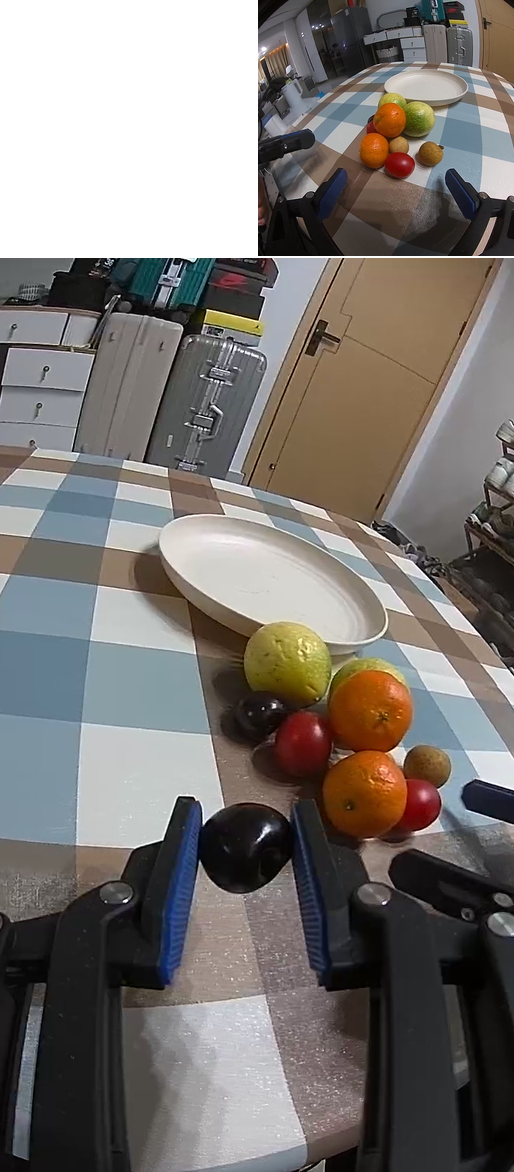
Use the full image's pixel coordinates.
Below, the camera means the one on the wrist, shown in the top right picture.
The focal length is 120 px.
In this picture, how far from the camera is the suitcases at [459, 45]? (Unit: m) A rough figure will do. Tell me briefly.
About 1.1 metres.
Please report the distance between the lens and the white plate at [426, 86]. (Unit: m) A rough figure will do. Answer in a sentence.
The white plate at [426, 86] sits about 0.3 metres away.
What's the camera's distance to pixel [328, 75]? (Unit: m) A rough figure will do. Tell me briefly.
Roughly 2.6 metres.
